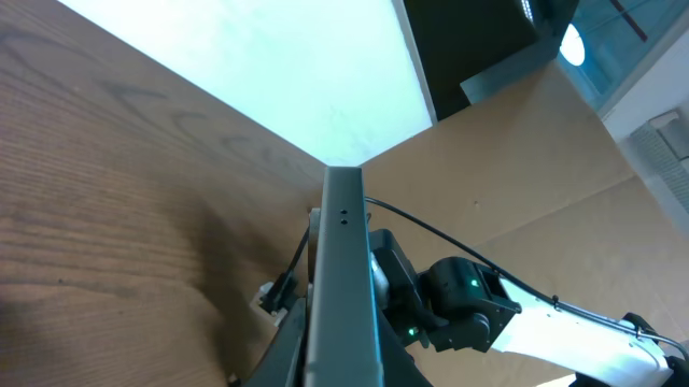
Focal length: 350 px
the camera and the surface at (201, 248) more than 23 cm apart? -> Yes
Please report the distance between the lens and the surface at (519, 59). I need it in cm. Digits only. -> 108.8
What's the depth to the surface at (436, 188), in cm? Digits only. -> 110.0
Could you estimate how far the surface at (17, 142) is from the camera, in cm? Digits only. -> 28.7
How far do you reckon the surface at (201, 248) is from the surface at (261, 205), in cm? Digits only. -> 19.6
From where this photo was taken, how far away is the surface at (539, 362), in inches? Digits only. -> 34.4
